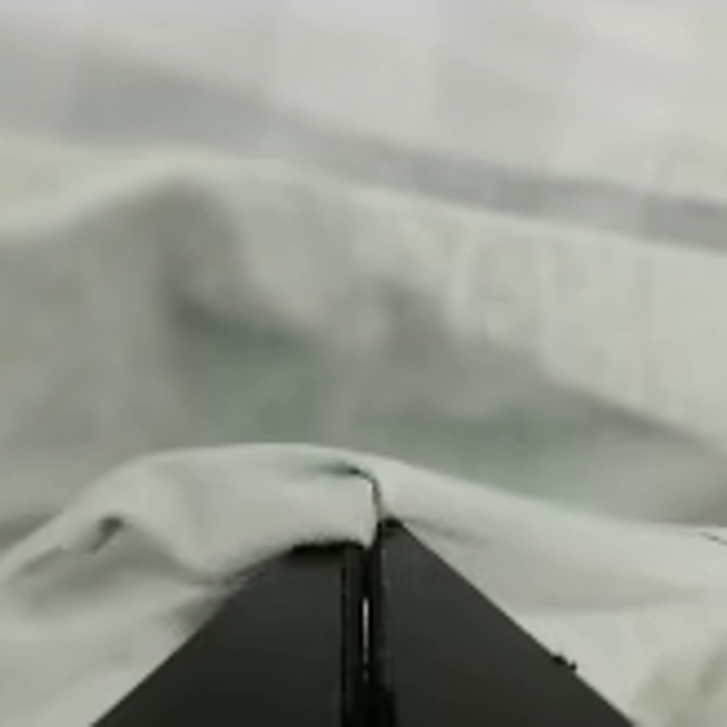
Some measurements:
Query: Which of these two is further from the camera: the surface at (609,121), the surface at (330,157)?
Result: I'd go with the surface at (609,121).
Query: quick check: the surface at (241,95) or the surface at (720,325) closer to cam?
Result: Looks like the surface at (241,95).
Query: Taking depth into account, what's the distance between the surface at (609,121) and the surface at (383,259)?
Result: I'd say 0.073 m.
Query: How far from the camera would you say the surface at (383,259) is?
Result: Maybe 0.242 m.
